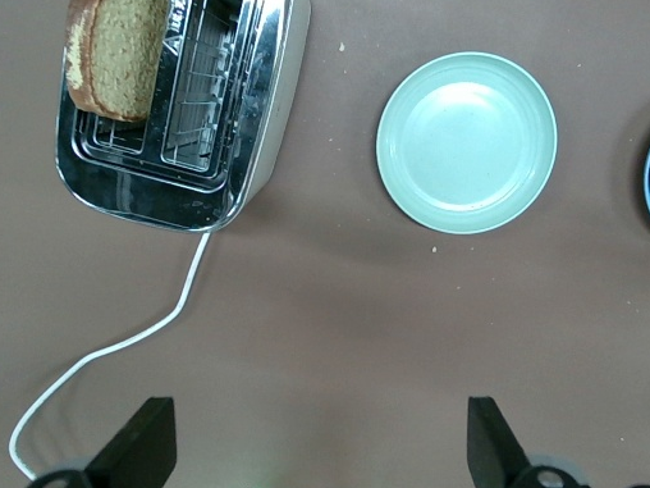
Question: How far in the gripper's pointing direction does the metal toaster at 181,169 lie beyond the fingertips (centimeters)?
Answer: 22.9

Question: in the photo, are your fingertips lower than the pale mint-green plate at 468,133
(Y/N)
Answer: Y.

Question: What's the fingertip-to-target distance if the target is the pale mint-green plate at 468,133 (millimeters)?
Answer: 449

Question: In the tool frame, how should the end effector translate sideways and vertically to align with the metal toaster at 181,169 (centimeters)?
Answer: left: 12.6, then up: 8.1

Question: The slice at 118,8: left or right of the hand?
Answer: left

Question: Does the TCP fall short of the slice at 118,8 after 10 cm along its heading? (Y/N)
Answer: Y.

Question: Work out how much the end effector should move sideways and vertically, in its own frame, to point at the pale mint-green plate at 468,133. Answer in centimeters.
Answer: right: 13.8, then up: 12.3

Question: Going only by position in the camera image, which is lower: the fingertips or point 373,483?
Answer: Point 373,483.

